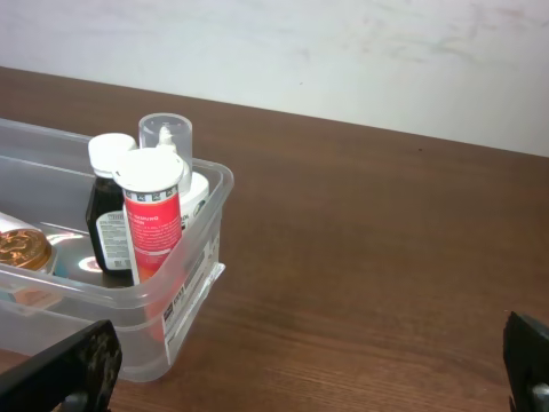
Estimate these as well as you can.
Q1. How far forward of the tool tip is the container seen at (16,164), along the tool axis (mm)?
A1. 220 millimetres

Q2. Quick one: fingertip distance to the small bottle seen at (110,144) (mm)?
A2. 210 millimetres

Q3. Side of the container seen at (16,164) with respect to the end effector: left or right?
A3. left

